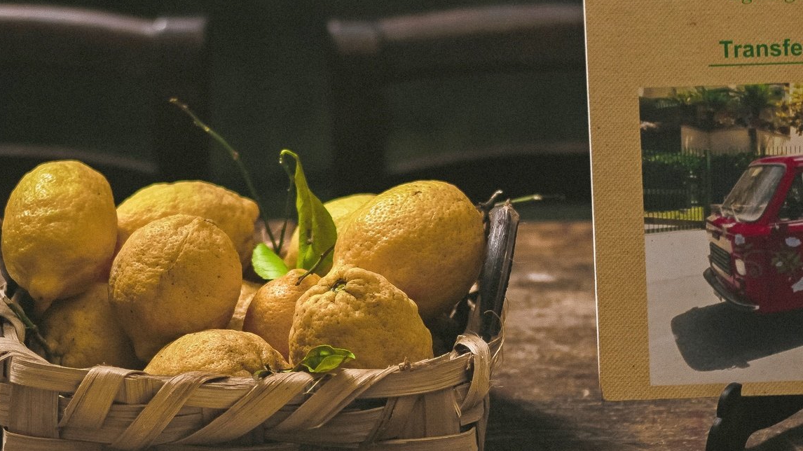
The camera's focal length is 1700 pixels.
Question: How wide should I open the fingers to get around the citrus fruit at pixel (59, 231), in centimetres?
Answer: 7.0

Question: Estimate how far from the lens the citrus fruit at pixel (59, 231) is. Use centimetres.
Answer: 104.3

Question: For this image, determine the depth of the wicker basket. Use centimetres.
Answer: 95.7

